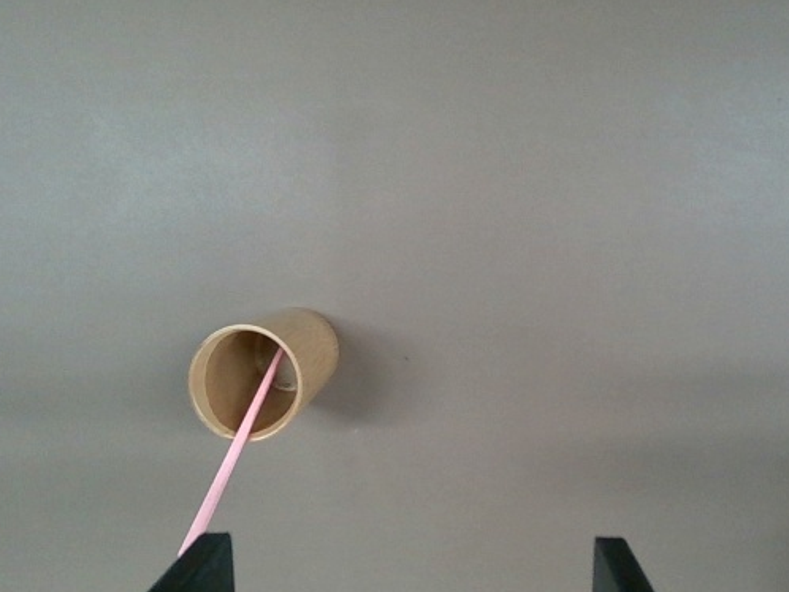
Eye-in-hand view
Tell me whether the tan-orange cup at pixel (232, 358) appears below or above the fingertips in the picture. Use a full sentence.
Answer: In the picture, the tan-orange cup at pixel (232, 358) is above the fingertips.
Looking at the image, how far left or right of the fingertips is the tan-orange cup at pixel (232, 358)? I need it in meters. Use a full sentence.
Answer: The left-right offset of the tan-orange cup at pixel (232, 358) with respect to the end effector is 0.161 m left.
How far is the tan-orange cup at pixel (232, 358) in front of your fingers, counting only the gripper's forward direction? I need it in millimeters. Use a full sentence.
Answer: The along-axis distance from the fingertips to the tan-orange cup at pixel (232, 358) works out to 308 mm.
